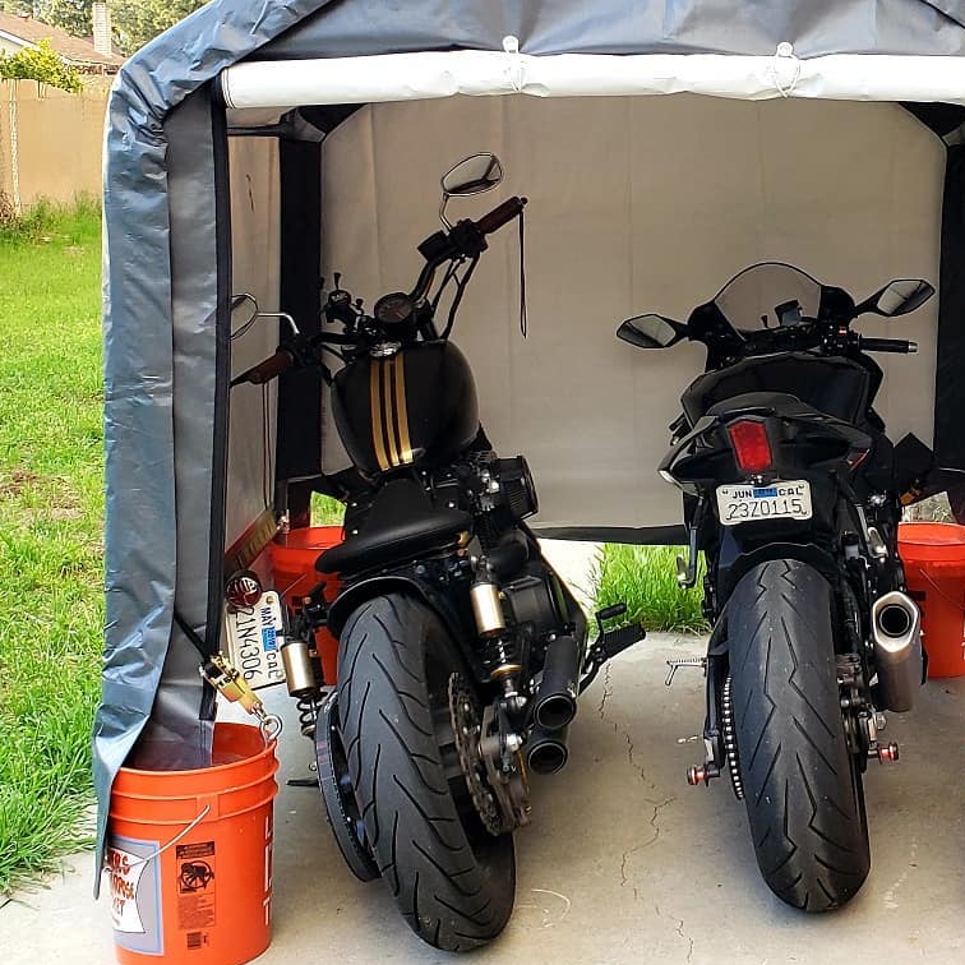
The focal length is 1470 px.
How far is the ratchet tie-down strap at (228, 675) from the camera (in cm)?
303.3
